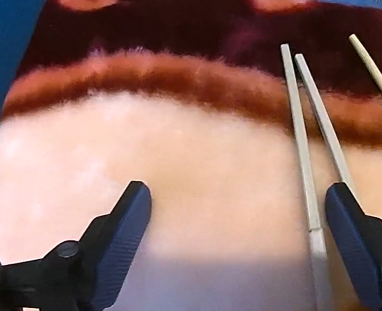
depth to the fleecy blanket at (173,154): 5.2 in.
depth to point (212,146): 5.2 in.
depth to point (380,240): 2.9 in.
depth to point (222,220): 4.7 in.
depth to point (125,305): 4.5 in.
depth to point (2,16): 16.7 in.
